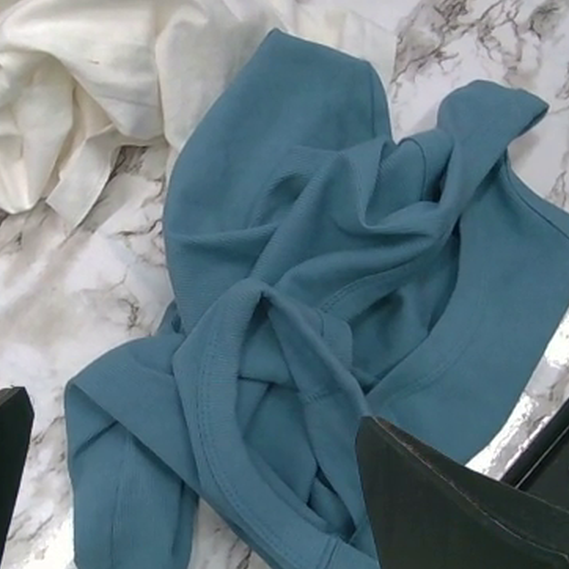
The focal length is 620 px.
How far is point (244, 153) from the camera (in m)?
0.319
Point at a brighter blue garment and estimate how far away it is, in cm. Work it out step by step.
Pixel: (360, 274)
Opposite edges: (169, 275), (493, 433)
Apparent span = sqrt((493 - 169)**2 + (433 - 275)**2) = 360 px
Physical span ~ 18.4 cm
Depth = focal length * physical span / apparent span = 620 * 18.4 / 360 = 31.7 cm
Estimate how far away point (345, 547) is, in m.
0.259
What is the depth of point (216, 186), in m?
0.315
